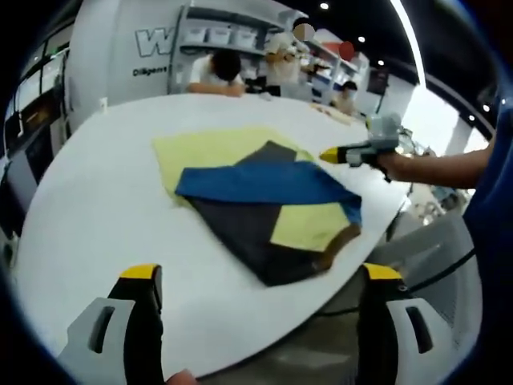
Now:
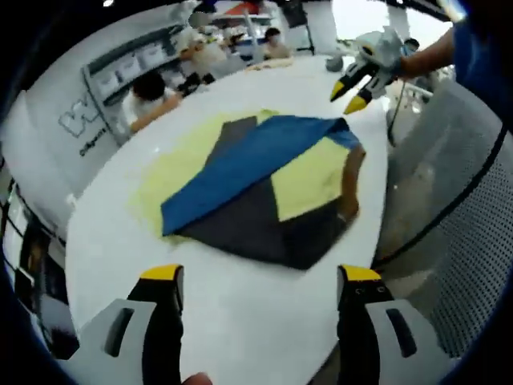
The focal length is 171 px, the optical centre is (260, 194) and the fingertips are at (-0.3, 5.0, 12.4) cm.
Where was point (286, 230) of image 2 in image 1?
[271, 250]
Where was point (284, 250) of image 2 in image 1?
[261, 264]
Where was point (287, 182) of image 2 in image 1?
[291, 218]
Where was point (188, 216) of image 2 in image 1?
[202, 192]
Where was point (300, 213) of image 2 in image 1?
[288, 246]
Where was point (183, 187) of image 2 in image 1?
[210, 168]
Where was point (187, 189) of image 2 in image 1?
[212, 172]
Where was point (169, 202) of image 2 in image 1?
[193, 171]
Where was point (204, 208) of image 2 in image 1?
[219, 195]
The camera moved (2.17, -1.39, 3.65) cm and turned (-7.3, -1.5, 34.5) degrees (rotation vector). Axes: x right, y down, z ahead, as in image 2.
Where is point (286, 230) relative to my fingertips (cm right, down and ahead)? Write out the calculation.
Match in image 1: (271, 250)
Lens distortion: too large to triangulate
Depth ≈ 18.0 cm
Right of the camera = (x - centre x) * depth / focal length = (286 - 260) * 18.0 / 171 = 2.7 cm
Down from the camera = (y - centre y) * depth / focal length = (230 - 194) * 18.0 / 171 = 3.8 cm
From the fingertips = (right, down, depth) - fingertips = (2.7, 3.8, 18.0) - (-0.3, 5.0, 12.4) = (3.0, -1.2, 5.6) cm
Between the fingers? no
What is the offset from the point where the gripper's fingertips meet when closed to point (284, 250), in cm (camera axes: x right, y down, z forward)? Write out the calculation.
Match in image 1: (261, 264)
Lens distortion: small
Without the rotation = (261, 264) rotated by (7.3, 1.5, -34.5) degrees = (297, 228)
Shift in y = 228 - 250 = -22 px
Pixels from centre = 228 - 194 = 34 px
Depth = (focal length * move down - pixels from centre * move ahead) / shift = (171 * (-1.39) - 34 * 3.65) / (-22) = (-237.69 - 124.1) / (-22) = -361.79 / (-22) = 16.4 cm
Right of the camera ≈ 2.4 cm
Down from the camera ≈ 5.7 cm
From the fingertips = (right, down, depth) - fingertips = (2.4, 5.7, 16.4) - (-0.3, 5.0, 12.4) = (2.7, 0.7, 4.0) cm
Between the fingers? no
